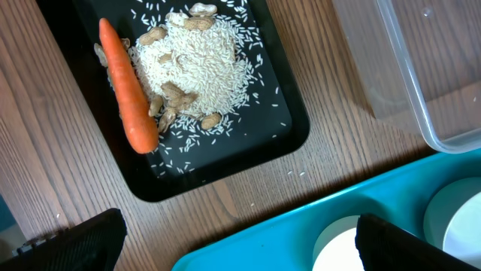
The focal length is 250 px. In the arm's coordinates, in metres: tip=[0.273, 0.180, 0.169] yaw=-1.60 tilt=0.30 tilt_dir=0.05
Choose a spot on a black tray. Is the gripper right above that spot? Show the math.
Black tray: at (244, 150)
Going straight down, the gripper lands at: (244, 143)
Offset right in the image ≈ 0.000 m
Offset up in the image ≈ -0.008 m
Image right, in the arm's axes = (cos(yaw), sin(yaw)) = (cos(-1.60), sin(-1.60)) = (-0.029, -1.000)
Image up, in the arm's axes = (-sin(yaw), cos(yaw)) = (1.000, -0.029)
Move = offset right × image right + offset up × image up = 0.000 × (-0.029, -1.000) + (-0.008) × (1.000, -0.029) = (-0.008, 0.000) m
Target = tip + move = (0.273, 0.180) + (-0.008, 0.000) = (0.265, 0.180) m
Length of the move = √((-0.008)² + 0.000²) = 0.008 m
Lined up (within 0.02 m)? 0.008 < 0.02, so yes
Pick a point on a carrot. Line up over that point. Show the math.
Carrot: at (139, 123)
Going straight down, the gripper lands at: (244, 143)
Offset right in the image ≈ -0.103 m
Offset up in the image ≈ 0.023 m
Image right, in the arm's axes = (cos(yaw), sin(yaw)) = (cos(-1.60), sin(-1.60)) = (-0.029, -1.000)
Image up, in the arm's axes = (-sin(yaw), cos(yaw)) = (1.000, -0.029)
Move = offset right × image right + offset up × image up = -0.103 × (-0.029, -1.000) + 0.023 × (1.000, -0.029) = (0.026, 0.102) m
Target = tip + move = (0.273, 0.180) + (0.026, 0.102) = (0.299, 0.282) m
Length of the move = √(0.026² + 0.102²) = 0.105 m
Lined up already (within 0.02 m)? 0.105 ≥ 0.02, so no
